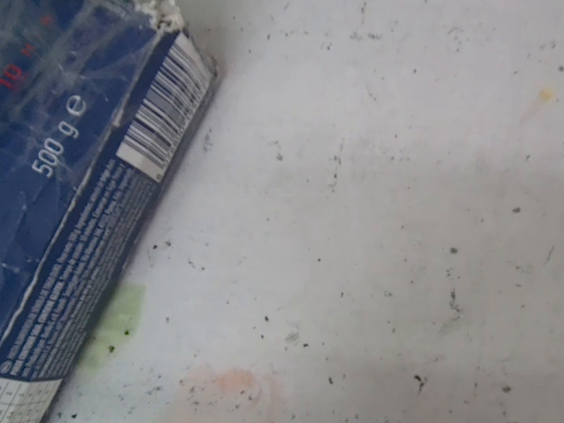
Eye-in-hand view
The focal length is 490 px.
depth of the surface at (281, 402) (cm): 16
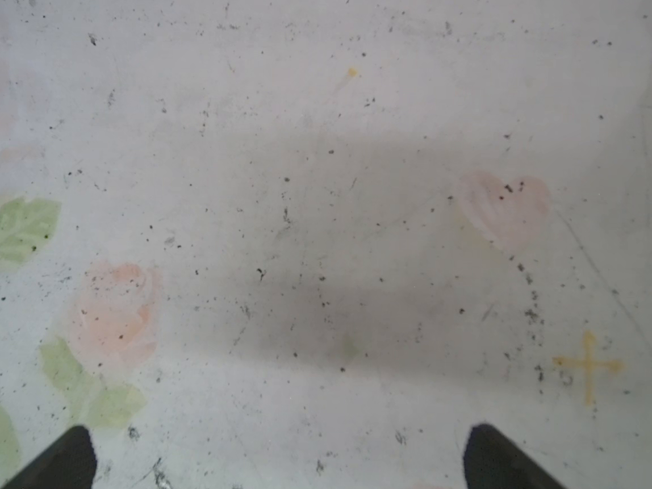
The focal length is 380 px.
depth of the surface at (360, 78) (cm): 17
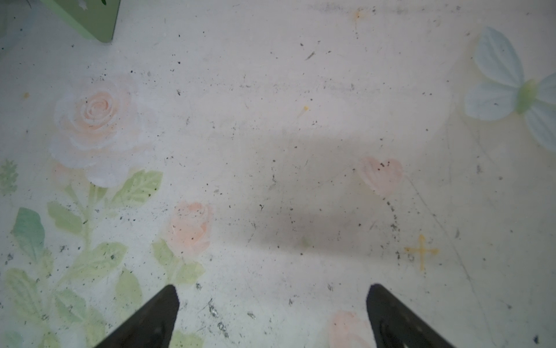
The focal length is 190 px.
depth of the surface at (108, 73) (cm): 20
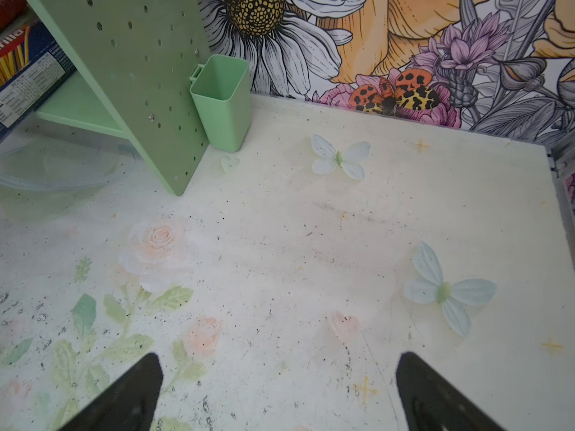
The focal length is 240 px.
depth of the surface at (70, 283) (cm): 32
